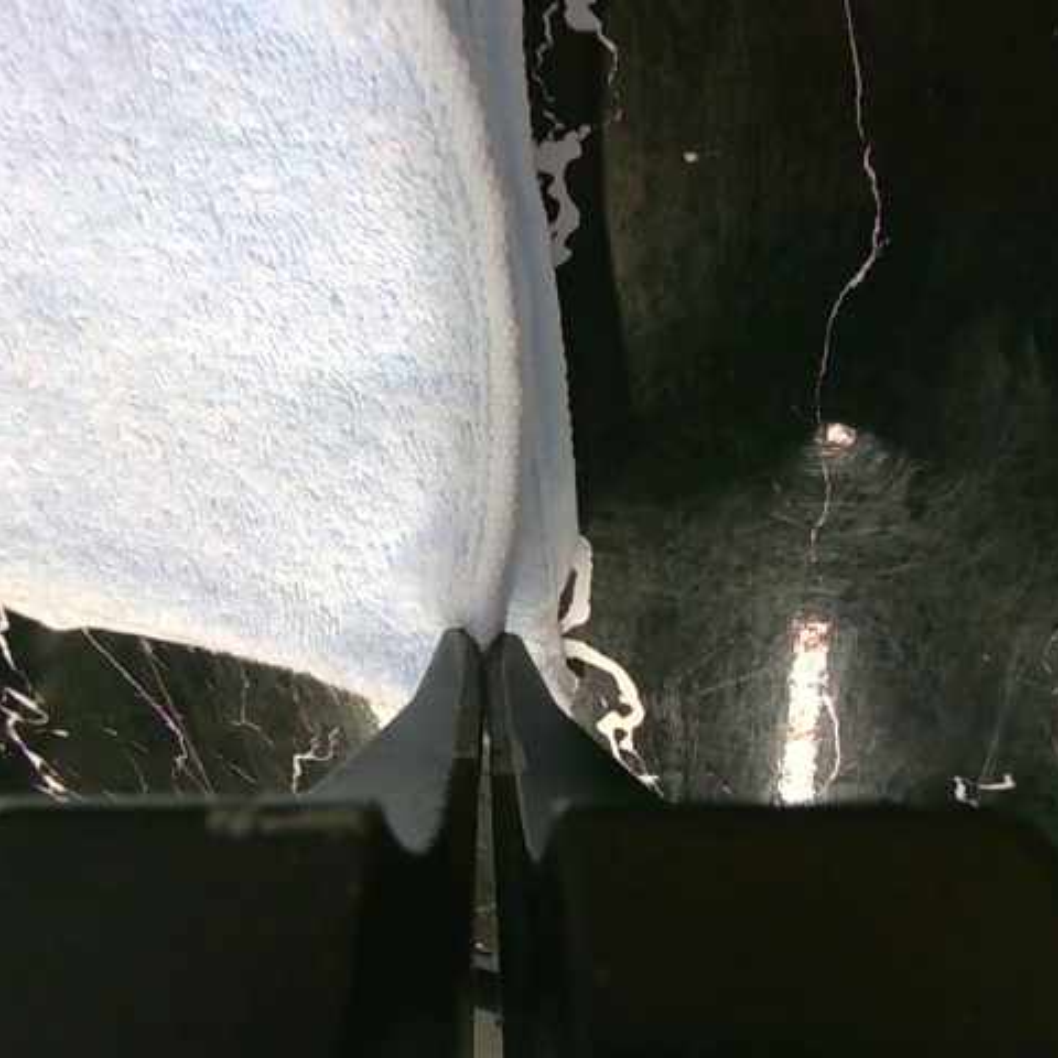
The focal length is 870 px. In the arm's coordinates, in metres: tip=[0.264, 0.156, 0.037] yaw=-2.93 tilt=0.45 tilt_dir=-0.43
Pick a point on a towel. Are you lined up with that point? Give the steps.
Towel: pixel (170, 336)
Where the gripper would land: (519, 592)
Gap right in the image: about -0.070 m
Gap up in the image: about 0.041 m
Image right, in the arm's axes = (cos(yaw), sin(yaw)) = (cos(-2.93), sin(-2.93)) = (-0.978, -0.210)
Image up, in the arm's axes = (-sin(yaw), cos(yaw)) = (0.210, -0.978)
Move = gap right * image right + gap up * image up = -0.070 * (-0.978, -0.210) + 0.041 * (0.210, -0.978) = (0.077, -0.025) m
New position = tip + move = (0.264, 0.156) + (0.077, -0.025) = (0.341, 0.131) m
Distance to move = sqrt(0.077^2 + (-0.025)^2) = 0.081 m
Lined up (within 0.02 m)? 0.081 >= 0.02, so no
